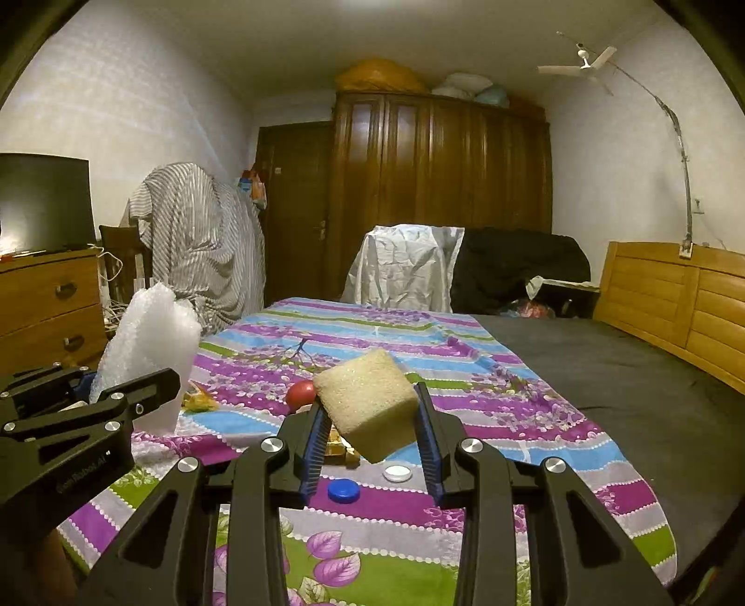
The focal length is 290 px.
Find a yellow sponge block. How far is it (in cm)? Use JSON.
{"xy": [367, 403], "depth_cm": 9.6}
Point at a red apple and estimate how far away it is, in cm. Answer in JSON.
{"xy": [300, 394], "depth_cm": 43.8}
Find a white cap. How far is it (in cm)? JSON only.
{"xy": [397, 472], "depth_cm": 33.8}
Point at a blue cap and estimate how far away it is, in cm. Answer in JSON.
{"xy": [343, 490], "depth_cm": 28.6}
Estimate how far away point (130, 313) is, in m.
0.118
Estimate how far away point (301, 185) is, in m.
2.558
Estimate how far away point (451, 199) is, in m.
2.090
